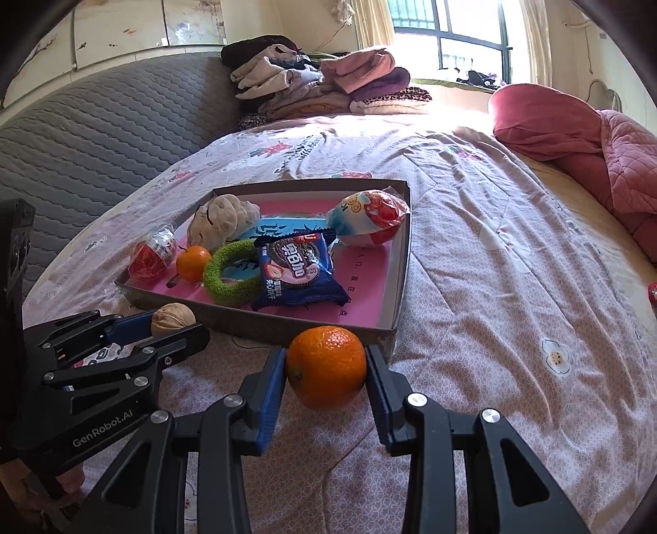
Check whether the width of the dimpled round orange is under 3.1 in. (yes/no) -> yes
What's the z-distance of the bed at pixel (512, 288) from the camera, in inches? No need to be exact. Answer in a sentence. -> The image puts the bed at a depth of 7 in.
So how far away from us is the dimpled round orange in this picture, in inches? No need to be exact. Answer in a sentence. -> The dimpled round orange has a depth from the camera of 4 in.
